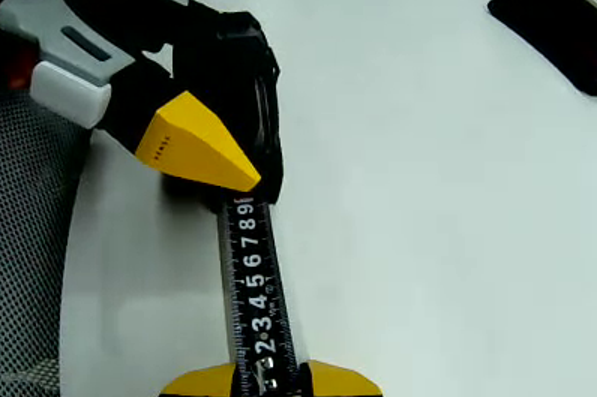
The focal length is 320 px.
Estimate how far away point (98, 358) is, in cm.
13.0
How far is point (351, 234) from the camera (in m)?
0.16
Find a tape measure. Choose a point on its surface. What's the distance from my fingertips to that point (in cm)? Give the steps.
Where the fingertips would meet: at (281, 350), depth ≈ 12.5 cm
Tape measure: at (266, 361), depth ≈ 10.5 cm
Forward = object depth - fingertip depth = 10.5 - 12.5 = -2.0 cm
Right of the fingertips ≈ -0.6 cm
Down from the fingertips ≈ -0.5 cm
Total distance = √(forward² + right² + down²) = √((-2.0)² + (-0.6)² + (-0.5)²) = 2.1 cm
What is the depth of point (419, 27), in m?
0.29
